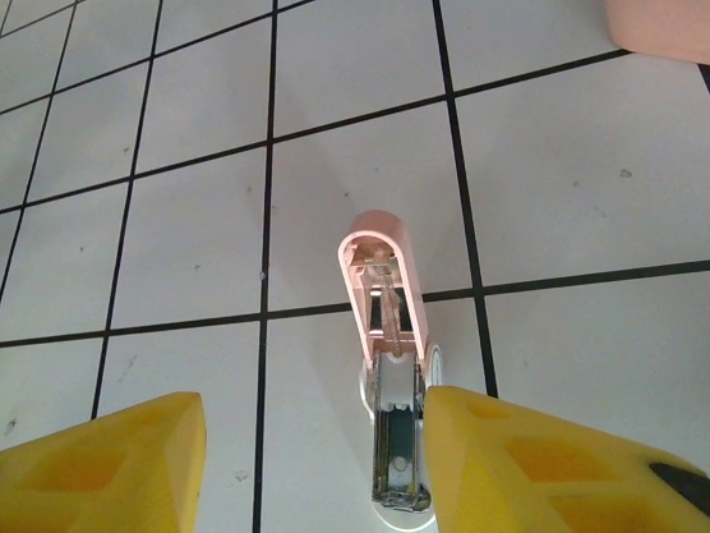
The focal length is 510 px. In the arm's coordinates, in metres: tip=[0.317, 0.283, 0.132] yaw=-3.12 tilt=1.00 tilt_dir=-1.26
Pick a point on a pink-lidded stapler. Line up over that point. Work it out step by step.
Pink-lidded stapler: at (401, 363)
Spot straight below the gripper: (445, 452)
Gap right in the picture ≈ -0.006 m
Gap up in the picture ≈ 0.029 m
Picture right, in the arm's axes = (cos(yaw), sin(yaw)) = (cos(-3.12), sin(-3.12)) = (-1.000, -0.022)
Picture up, in the arm's axes = (-sin(yaw), cos(yaw)) = (0.022, -1.000)
Move = gap right * picture right + gap up * picture up = -0.006 * (-1.000, -0.022) + 0.029 * (0.022, -1.000) = (0.007, -0.029) m
Goal = tip + move = (0.317, 0.283) + (0.007, -0.029) = (0.324, 0.254) m
Distance to move = sqrt(0.007^2 + (-0.029)^2) = 0.030 m
Already lined up (within 0.02 m)? 0.030 >= 0.02, so no
